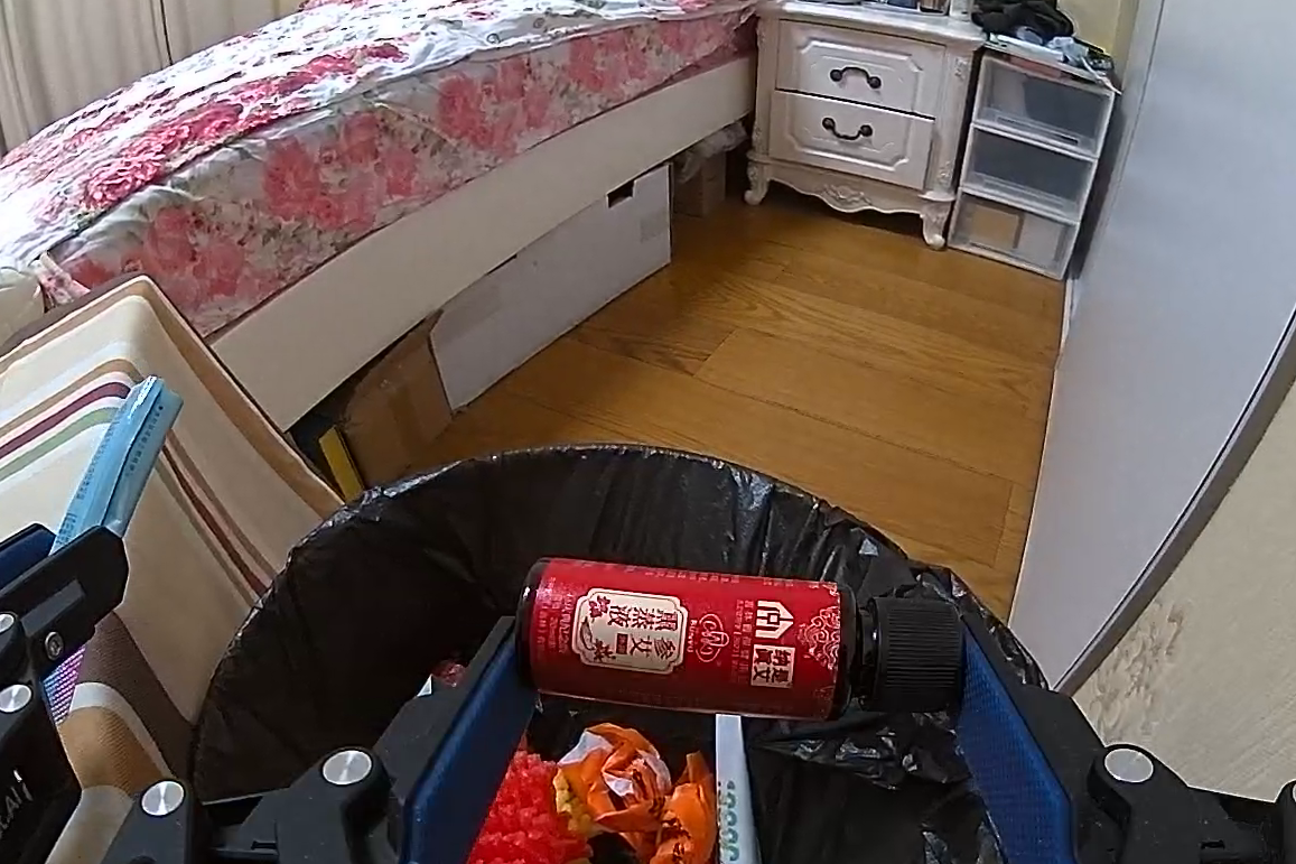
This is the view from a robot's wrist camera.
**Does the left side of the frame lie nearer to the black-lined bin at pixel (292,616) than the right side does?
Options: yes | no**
yes

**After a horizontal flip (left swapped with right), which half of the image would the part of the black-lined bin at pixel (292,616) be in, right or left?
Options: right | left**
right

